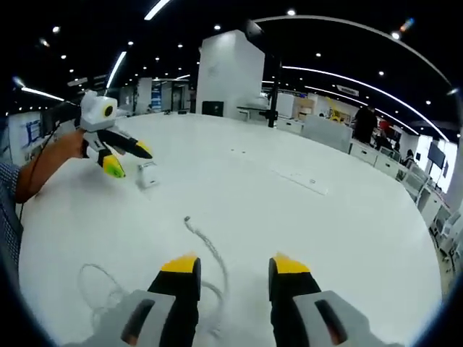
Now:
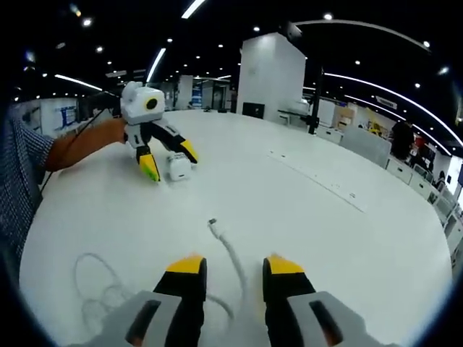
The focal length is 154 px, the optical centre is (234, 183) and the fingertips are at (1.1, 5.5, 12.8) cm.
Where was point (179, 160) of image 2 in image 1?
[149, 167]
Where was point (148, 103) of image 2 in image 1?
[106, 110]
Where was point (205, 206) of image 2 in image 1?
[178, 206]
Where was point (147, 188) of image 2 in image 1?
[121, 197]
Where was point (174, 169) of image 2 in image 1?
[145, 177]
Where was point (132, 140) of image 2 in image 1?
[93, 145]
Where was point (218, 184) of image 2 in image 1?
[187, 185]
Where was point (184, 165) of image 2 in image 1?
[153, 171]
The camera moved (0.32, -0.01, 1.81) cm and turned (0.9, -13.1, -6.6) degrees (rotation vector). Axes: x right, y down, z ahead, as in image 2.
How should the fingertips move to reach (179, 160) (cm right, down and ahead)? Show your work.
Same point in image 1: (149, 167)
Lens distortion: too large to triangulate
Depth by eye ≈ 22.4 cm
Right of the camera ≈ -8.4 cm
Down from the camera ≈ -3.5 cm
From the fingertips = (right, down, depth) − fingertips = (-8.4, -3.5, 22.4) − (1.1, 5.5, 12.8) = (-9.5, -9.0, 9.6) cm
If I closed now, would that point be between the fingertips? no
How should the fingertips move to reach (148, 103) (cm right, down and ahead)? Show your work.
Same point in image 1: (106, 110)
Lens distortion: too large to triangulate
Depth by eye ≈ 21.3 cm
Right of the camera ≈ -15.1 cm
Down from the camera ≈ -14.0 cm
From the fingertips = (right, down, depth) − fingertips = (-15.1, -14.0, 21.3) − (1.1, 5.5, 12.8) = (-16.2, -19.5, 8.5) cm
If I closed now, would that point be between the fingertips? no
